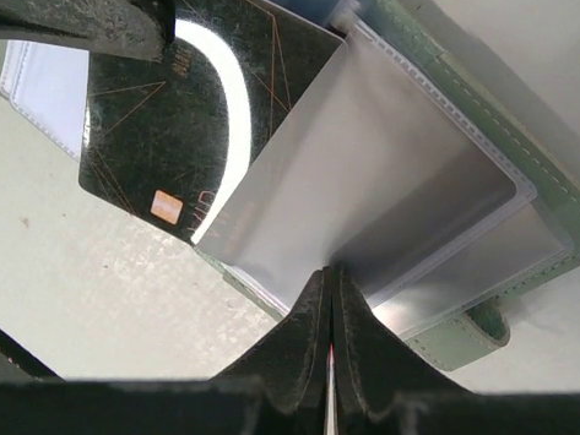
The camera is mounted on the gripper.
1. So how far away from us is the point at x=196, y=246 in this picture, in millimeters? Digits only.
164
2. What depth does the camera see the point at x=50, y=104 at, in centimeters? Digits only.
16.0
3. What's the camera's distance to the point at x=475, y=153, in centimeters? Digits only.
10.9
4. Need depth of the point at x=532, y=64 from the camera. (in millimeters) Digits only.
107
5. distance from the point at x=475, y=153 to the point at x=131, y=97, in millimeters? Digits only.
84
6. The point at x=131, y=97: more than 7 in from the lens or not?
No
